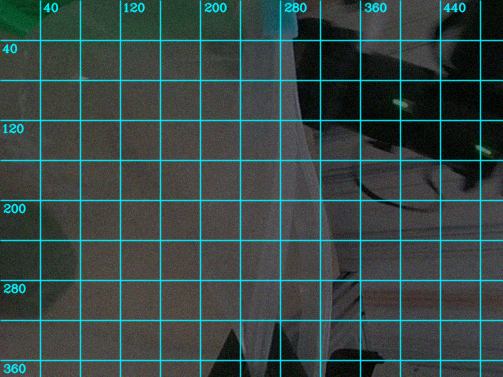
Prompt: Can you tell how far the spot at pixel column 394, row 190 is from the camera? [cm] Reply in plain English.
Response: Approximately 78.0 cm.

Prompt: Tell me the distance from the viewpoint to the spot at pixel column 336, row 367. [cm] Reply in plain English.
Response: Somewhere near 53.7 cm.

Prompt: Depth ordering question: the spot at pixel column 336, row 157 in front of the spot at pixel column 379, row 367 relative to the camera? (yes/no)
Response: No

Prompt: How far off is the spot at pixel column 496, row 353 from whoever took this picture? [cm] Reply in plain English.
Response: The depth is 74.6 cm.

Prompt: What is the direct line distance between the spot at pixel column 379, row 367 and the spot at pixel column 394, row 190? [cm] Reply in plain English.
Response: Roughly 33.1 cm in a straight line.

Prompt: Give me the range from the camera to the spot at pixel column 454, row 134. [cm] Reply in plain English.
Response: Depth: 29.8 cm.

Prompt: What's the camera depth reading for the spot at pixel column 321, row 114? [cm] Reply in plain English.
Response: Its depth is about 29.9 cm.

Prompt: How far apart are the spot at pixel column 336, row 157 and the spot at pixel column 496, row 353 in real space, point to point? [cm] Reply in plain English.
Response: Just about 40.3 cm.

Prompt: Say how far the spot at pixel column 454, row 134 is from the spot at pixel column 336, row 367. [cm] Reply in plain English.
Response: Roughly 33.8 cm in a straight line.

